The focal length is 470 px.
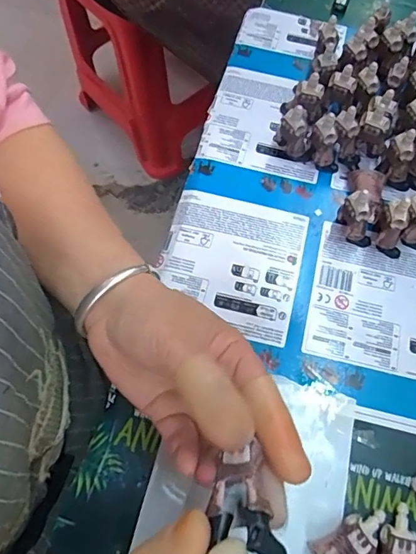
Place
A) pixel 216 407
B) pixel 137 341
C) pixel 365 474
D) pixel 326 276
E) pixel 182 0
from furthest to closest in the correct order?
pixel 182 0, pixel 326 276, pixel 365 474, pixel 137 341, pixel 216 407

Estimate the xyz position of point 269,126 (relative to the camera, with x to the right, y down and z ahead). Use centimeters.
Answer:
(5.5, -13.6, 40.6)

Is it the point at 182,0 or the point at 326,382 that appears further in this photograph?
the point at 182,0

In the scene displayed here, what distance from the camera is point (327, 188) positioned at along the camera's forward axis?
1.273 feet

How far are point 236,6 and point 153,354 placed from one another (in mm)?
666

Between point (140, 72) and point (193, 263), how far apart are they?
30.49 inches

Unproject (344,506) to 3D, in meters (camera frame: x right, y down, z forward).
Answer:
(0.087, 0.144, 0.309)

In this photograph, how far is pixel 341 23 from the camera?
45.2cm

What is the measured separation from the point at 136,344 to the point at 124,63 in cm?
87.1

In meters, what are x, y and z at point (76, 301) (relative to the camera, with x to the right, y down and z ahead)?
(-0.080, 0.014, 0.299)

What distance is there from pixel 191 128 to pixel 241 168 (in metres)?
0.768

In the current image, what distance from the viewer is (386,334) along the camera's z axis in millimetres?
342

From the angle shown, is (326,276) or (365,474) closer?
(365,474)

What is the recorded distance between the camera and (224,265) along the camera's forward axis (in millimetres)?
365

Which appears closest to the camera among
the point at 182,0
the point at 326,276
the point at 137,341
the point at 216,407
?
the point at 216,407

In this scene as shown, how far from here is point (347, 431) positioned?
12.72 inches

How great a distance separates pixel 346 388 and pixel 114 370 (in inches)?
6.25

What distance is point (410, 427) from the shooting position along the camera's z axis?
0.321m

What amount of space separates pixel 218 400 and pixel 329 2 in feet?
1.431

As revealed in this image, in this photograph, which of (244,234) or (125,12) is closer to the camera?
(244,234)

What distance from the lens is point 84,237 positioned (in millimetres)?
308

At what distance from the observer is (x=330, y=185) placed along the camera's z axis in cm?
38.8

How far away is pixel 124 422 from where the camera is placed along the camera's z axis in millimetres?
335
